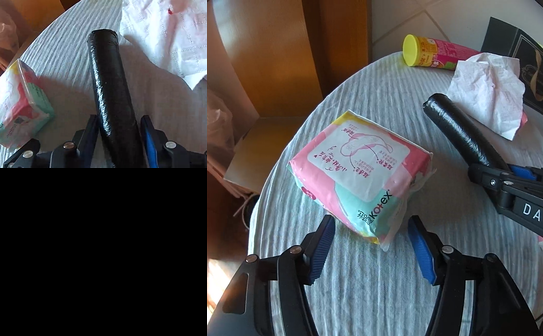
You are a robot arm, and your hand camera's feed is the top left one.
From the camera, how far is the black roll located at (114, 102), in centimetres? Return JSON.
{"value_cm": 10.8}
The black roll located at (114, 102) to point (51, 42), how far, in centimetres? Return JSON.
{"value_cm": 16.5}
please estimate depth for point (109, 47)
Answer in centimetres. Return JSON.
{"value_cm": 13.2}
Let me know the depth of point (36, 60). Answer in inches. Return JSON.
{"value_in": 8.0}
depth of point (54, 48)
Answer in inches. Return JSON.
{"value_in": 8.0}
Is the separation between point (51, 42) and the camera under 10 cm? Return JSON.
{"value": false}
